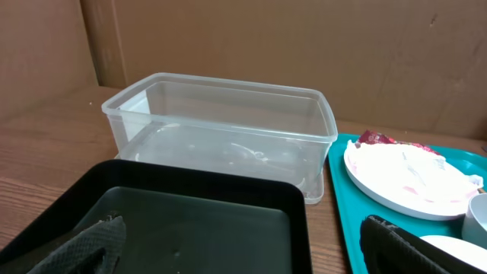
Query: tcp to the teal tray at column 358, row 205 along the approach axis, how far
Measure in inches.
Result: 7.7 inches ahead.
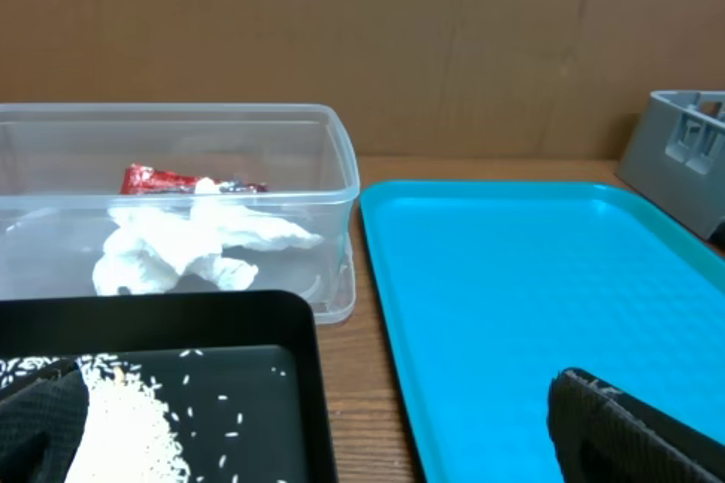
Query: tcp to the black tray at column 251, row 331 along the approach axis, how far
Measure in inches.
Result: 7.3 inches ahead.
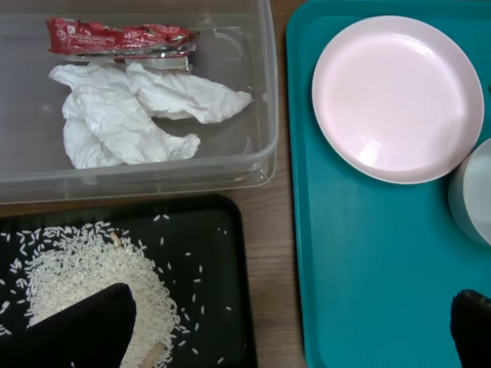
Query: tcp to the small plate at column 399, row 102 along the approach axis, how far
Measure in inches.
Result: 11.8 inches ahead.
